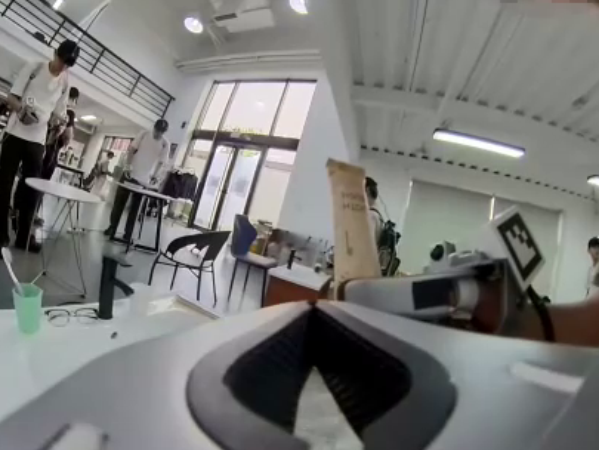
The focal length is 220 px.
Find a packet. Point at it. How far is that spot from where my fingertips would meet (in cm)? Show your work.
Where the fingertips would meet: at (322, 297), depth ≈ 11.0 cm
Packet: at (352, 228), depth ≈ 19.1 cm
Forward = object depth - fingertip depth = 19.1 - 11.0 = 8.1 cm
Right of the fingertips ≈ 3.2 cm
Down from the fingertips ≈ -2.4 cm
Distance = sqrt(forward^2 + right^2 + down^2) = sqrt(8.1^2 + 3.2^2 + (-2.4)^2) = 9.0 cm
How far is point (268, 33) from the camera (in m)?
4.640
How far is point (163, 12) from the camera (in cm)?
403.5
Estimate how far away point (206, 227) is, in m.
4.808
